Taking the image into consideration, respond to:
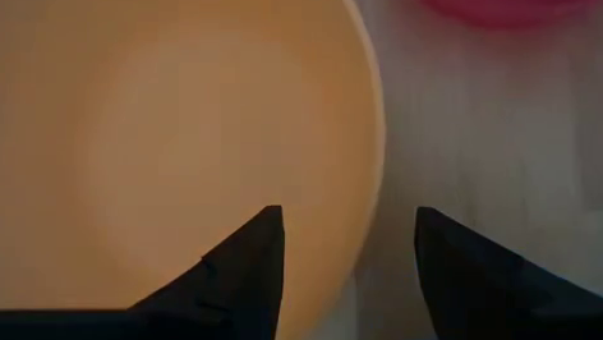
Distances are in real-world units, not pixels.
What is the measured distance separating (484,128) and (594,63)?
0.155ft

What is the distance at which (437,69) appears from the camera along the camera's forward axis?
0.170 m

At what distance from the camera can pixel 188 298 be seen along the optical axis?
0.205 feet

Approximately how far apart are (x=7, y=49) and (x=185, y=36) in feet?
0.238

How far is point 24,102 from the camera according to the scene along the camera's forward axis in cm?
17.6

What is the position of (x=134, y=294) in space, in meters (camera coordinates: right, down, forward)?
(-0.075, 0.056, 0.191)

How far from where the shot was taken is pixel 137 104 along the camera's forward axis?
0.203 meters

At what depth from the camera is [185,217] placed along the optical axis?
0.194 m

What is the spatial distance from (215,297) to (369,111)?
0.228ft

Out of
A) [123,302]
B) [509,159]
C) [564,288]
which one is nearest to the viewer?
[564,288]

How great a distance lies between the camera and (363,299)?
172mm

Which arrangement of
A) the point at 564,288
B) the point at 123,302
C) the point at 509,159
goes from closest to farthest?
the point at 564,288, the point at 509,159, the point at 123,302

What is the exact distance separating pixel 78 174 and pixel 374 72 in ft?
0.521

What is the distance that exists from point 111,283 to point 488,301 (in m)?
0.170

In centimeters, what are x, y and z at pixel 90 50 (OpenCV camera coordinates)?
(-9.7, -5.5, 18.9)

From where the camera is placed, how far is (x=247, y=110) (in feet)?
0.621

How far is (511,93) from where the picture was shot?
16.2 cm

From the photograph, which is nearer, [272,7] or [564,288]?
[564,288]

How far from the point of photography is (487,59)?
0.165 meters

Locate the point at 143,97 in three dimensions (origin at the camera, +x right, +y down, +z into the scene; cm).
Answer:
(-7.7, -3.5, 20.3)

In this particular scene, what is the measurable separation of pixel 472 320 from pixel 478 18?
0.412 feet

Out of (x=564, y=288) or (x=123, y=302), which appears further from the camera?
(x=123, y=302)

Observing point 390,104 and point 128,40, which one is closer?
point 390,104
